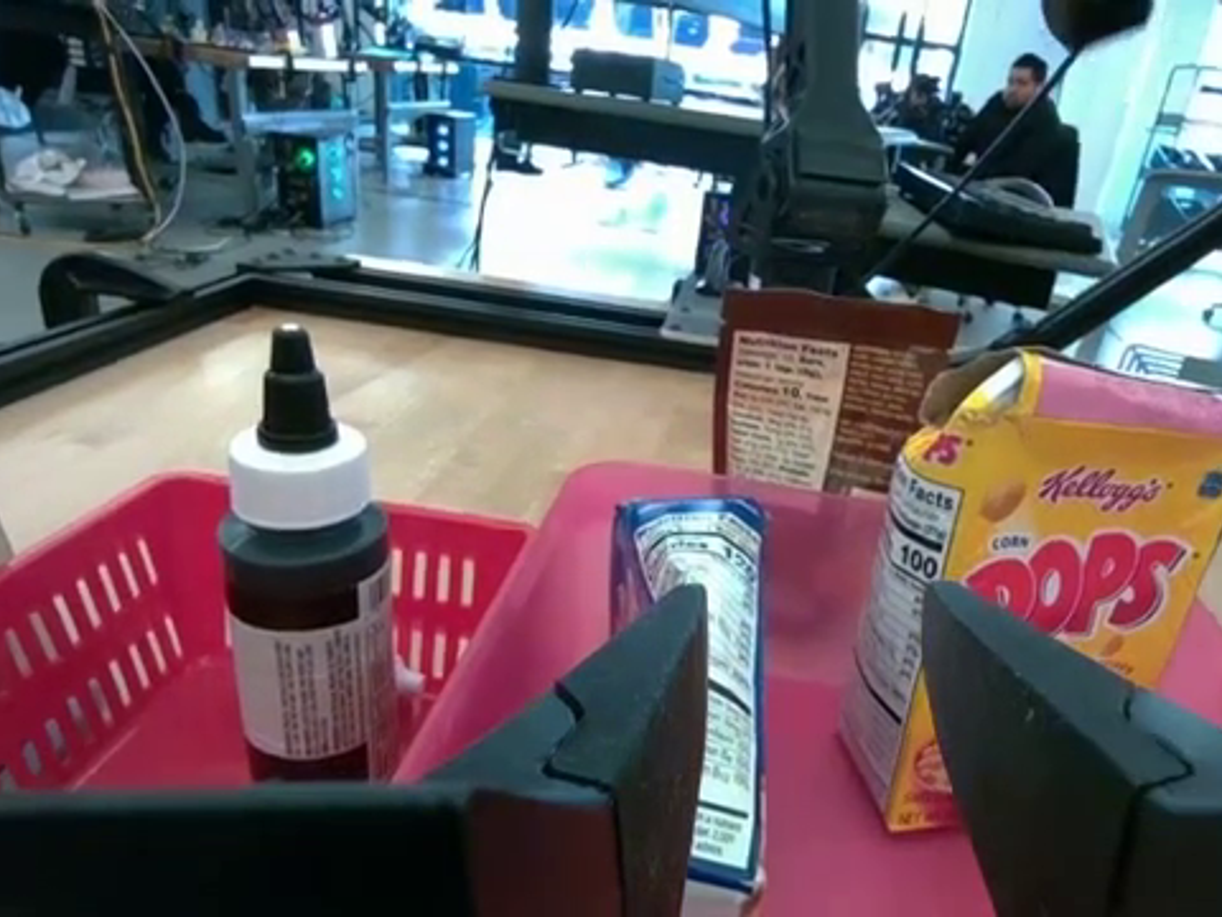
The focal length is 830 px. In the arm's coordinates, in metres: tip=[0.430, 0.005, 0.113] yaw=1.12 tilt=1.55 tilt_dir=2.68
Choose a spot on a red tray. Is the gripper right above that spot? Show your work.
Red tray: pixel (67, 640)
Spot straight below the gripper: (763, 852)
Gap right in the picture ≈ -0.165 m
Gap up in the picture ≈ 0.076 m
Picture right, in the arm's axes = (cos(yaw), sin(yaw)) = (cos(1.12), sin(1.12)) = (0.436, 0.900)
Picture up, in the arm's axes = (-sin(yaw), cos(yaw)) = (-0.900, 0.436)
Move = gap right * picture right + gap up * picture up = -0.165 * (0.436, 0.900) + 0.076 * (-0.900, 0.436) = (-0.140, -0.115) m
Target = tip + move = (0.430, 0.005) + (-0.140, -0.115) = (0.290, -0.110) m
Distance to move = sqrt((-0.140)^2 + (-0.115)^2) = 0.181 m
Lined up (within 0.02 m)? 0.181 >= 0.02, so no
